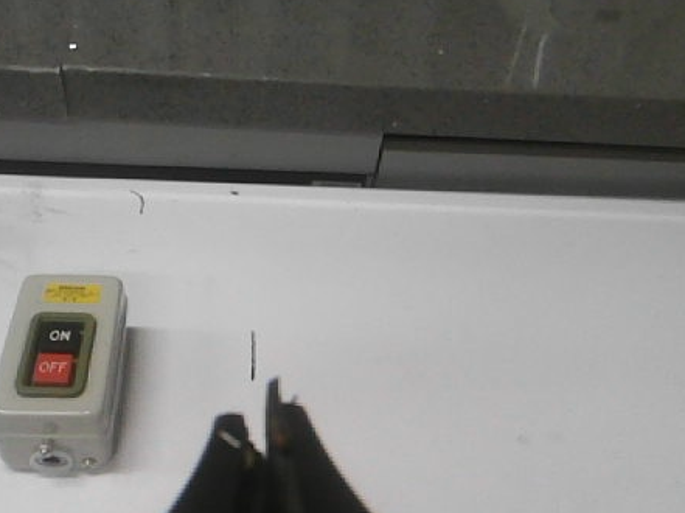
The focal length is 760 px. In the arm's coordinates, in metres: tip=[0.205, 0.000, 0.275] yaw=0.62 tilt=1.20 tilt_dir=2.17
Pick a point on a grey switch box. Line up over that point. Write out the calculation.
Grey switch box: at (55, 406)
Going straight down, the gripper lands: below the image
Offset right in the image ~ -0.093 m
Offset up in the image ~ 0.159 m
Image right, in the arm's axes = (cos(yaw), sin(yaw)) = (cos(0.62), sin(0.62)) = (0.814, 0.581)
Image up, in the arm's axes = (-sin(yaw), cos(yaw)) = (-0.581, 0.814)
Move = offset right * image right + offset up * image up = -0.093 * (0.814, 0.581) + 0.159 * (-0.581, 0.814) = (-0.168, 0.075) m
New position = tip + move = (0.205, 0.000) + (-0.168, 0.075) = (0.037, 0.075) m
Length of the move = sqrt((-0.168)**2 + 0.075**2) = 0.184 m
Lined up before the move (within 0.02 m)? 0.184 >= 0.02, so no
